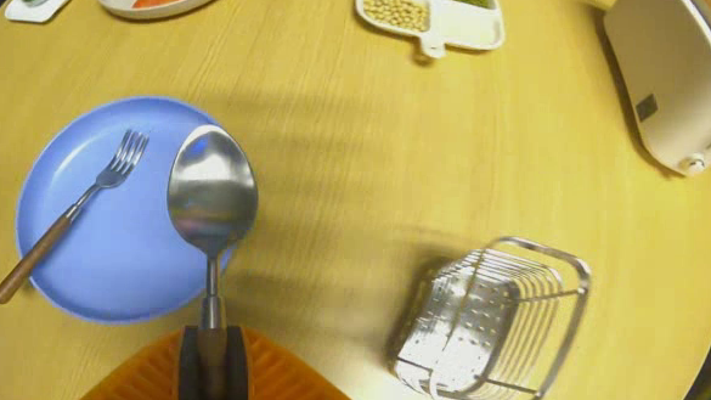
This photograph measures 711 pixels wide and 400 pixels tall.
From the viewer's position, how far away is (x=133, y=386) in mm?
87

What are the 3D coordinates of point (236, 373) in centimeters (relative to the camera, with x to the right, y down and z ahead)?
(-3.0, 5.8, 10.2)

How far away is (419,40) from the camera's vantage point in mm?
373

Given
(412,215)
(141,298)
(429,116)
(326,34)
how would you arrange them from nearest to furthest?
(141,298) → (412,215) → (429,116) → (326,34)

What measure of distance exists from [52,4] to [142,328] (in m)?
0.54

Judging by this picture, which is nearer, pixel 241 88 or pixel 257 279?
pixel 257 279

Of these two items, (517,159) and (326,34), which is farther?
(326,34)

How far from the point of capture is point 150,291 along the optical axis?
0.843 ft

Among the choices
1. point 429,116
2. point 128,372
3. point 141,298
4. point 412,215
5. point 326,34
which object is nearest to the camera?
point 128,372

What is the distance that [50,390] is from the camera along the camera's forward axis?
22.2 centimetres

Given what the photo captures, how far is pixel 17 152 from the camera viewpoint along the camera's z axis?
295 millimetres

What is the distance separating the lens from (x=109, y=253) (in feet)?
0.88

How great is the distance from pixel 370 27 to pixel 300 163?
0.634 ft

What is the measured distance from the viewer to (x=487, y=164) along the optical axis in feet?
1.06

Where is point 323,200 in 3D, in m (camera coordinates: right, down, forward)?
(-0.024, 0.000, 0.304)

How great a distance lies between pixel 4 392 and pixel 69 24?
0.52 meters

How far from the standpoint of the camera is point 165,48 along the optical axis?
14.10 inches

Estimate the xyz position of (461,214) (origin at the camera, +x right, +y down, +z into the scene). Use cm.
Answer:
(8.4, 1.3, 30.7)

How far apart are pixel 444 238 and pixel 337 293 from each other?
0.09m

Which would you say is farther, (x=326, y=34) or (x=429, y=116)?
(x=326, y=34)

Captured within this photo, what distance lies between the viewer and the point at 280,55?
358 mm

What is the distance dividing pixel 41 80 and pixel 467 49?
18.87 inches

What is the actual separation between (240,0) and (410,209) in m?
0.33
